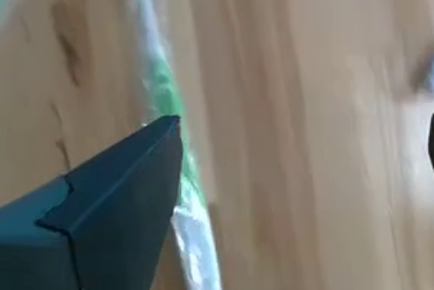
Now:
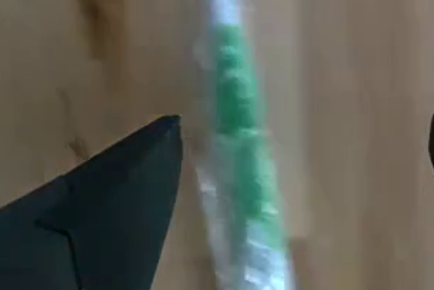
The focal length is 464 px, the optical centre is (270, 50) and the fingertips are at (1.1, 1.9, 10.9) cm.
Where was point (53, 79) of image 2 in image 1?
[44, 97]
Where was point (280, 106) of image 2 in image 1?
[194, 109]
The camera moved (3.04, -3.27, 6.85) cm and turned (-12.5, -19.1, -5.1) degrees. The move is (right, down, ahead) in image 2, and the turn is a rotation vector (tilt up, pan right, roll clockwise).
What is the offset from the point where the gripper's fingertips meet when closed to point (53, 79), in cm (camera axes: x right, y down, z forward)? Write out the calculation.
Match in image 1: (44, 97)
Lens distortion: small
Corrected for the turn = (44, 97) rotated by (12.5, 19.1, 5.1) degrees = (215, -17)
Disparity in x = 215 - 53 = 162 px
Pixels from centre = 215 - 270 = -55 px
Depth = (focal length * move right - pixels from centre * move ahead) / disparity = (464 * 3.04 - (-55) * 6.85) / 162 = (1410.56 - (-376.75)) / 162 = 1787.31 / 162 = 11.0 cm
Right of the camera = (x - centre x) * depth / focal length = (53 - 270) * 11.0 / 464 = -5.1 cm
Down from the camera = (y - centre y) * depth / focal length = (79 - 50) * 11.0 / 464 = 0.7 cm
Offset = (right, down, depth) - fingertips = (-5.1, 0.7, 11.0) - (1.1, 1.9, 10.9) = (-6.2, -1.2, 0.1) cm
Between the fingers? no
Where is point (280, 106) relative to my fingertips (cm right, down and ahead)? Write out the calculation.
Match in image 1: (194, 109)
Lens distortion: small
Corrected for the turn = (194, 109) rotated by (12.5, 19.1, 5.1) degrees = (350, 7)
Disparity in y = 7 - 106 = -99 px
Pixels from centre = 7 - 50 = -43 px
Depth = (focal length * move down - pixels from centre * move ahead) / disparity = (464 * (-3.27) - (-43) * 6.85) / (-99) = (-1517.28 - (-294.55)) / (-99) = -1222.73 / (-99) = 12.4 cm
Right of the camera = (x - centre x) * depth / focal length = (280 - 270) * 12.4 / 464 = 0.3 cm
Down from the camera = (y - centre y) * depth / focal length = (106 - 50) * 12.4 / 464 = 1.5 cm
Offset = (right, down, depth) - fingertips = (0.3, 1.5, 12.4) - (1.1, 1.9, 10.9) = (-0.8, -0.4, 1.5) cm
Between the fingers? maybe
